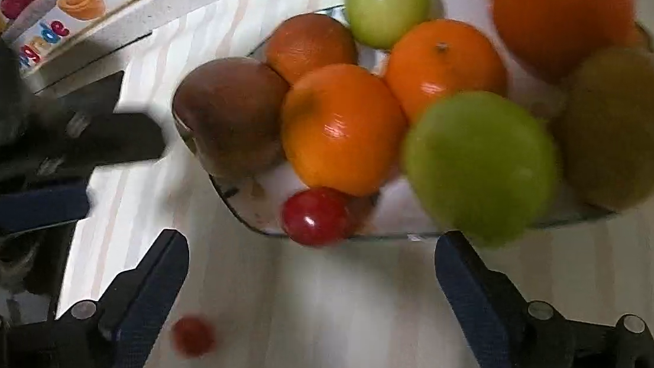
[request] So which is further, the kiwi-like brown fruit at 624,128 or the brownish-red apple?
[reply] the brownish-red apple
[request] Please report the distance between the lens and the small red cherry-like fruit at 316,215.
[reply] 149 millimetres
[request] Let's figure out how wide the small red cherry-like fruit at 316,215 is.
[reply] 30 millimetres
